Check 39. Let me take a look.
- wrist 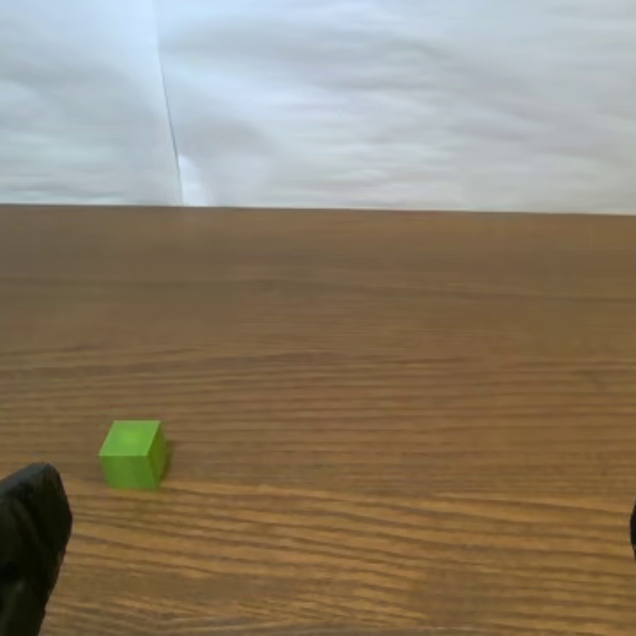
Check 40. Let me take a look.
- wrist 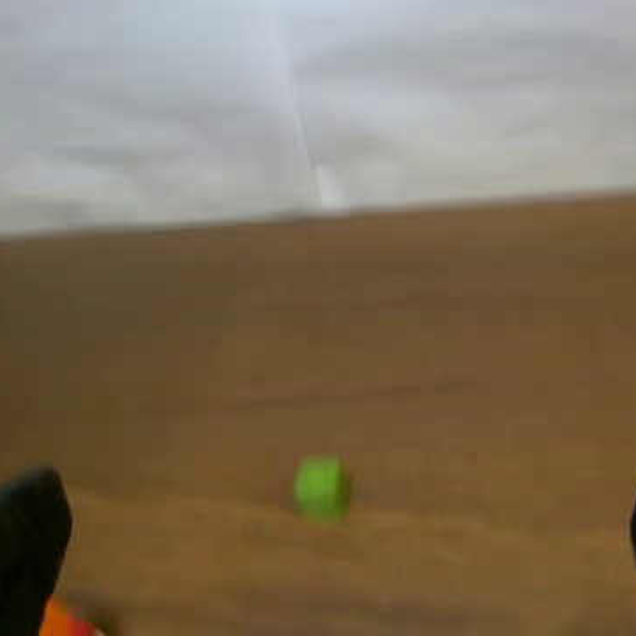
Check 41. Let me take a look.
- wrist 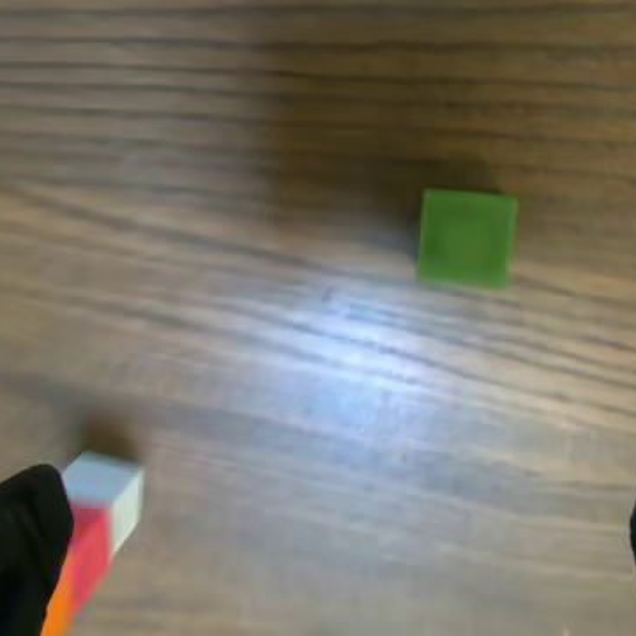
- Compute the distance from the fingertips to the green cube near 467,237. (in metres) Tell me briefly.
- The fingertips are 0.09 metres from the green cube near 467,237.
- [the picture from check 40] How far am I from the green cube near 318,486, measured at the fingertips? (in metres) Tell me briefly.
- It's 0.28 metres.
